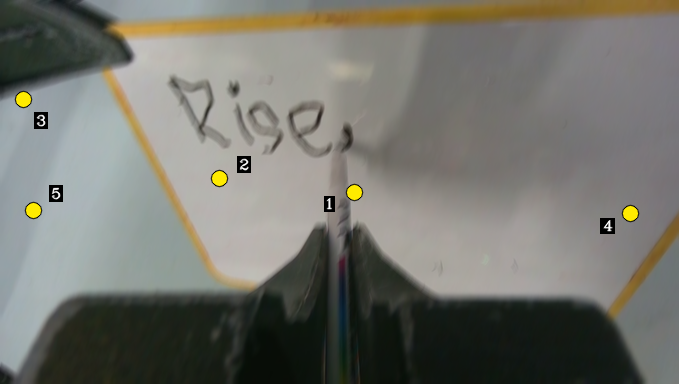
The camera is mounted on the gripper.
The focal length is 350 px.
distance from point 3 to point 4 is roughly six hundred eight millimetres
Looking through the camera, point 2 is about two hundred twenty millimetres away.
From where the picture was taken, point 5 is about three hundred eighty-nine millimetres away.
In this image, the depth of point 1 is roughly two hundred four millimetres.
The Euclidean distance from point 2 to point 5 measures three hundred twenty-four millimetres.
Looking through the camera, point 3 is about four hundred twenty-one millimetres away.
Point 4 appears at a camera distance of one hundred seventy-five millimetres.
